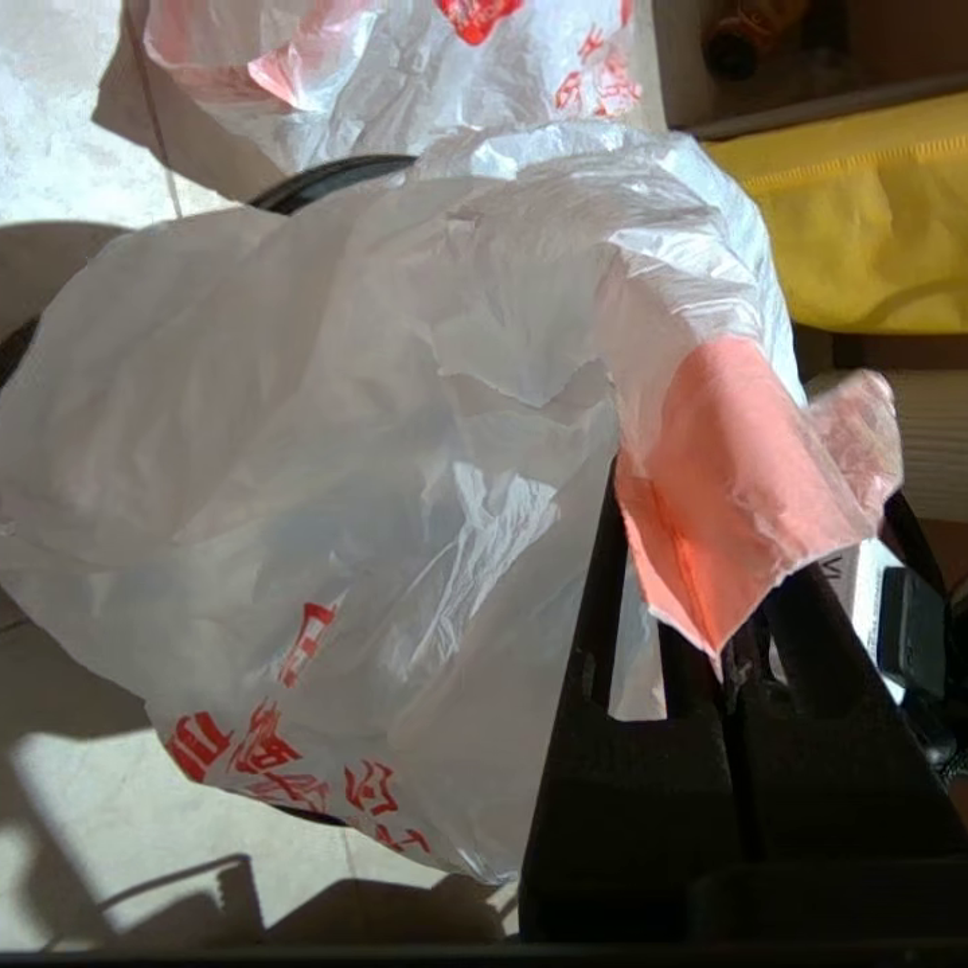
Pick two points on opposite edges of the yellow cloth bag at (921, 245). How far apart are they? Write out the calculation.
Real span ~ 18.6 cm
Edge pixels: (894, 107), (938, 333)
Span in pixels = sqrt((938 - 894)**2 + (333 - 107)**2) = 230 px
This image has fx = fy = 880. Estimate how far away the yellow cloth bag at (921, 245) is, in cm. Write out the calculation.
Distance = focal length * real span / span in pixels = 880 * 18.6 / 230 = 71.2 cm
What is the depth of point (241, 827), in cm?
59.1
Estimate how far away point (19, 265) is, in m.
0.477
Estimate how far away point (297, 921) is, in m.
0.625
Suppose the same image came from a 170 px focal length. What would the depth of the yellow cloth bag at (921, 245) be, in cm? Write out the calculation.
Distance = focal length * real span / span in pixels = 170 * 18.6 / 230 = 13.7 cm
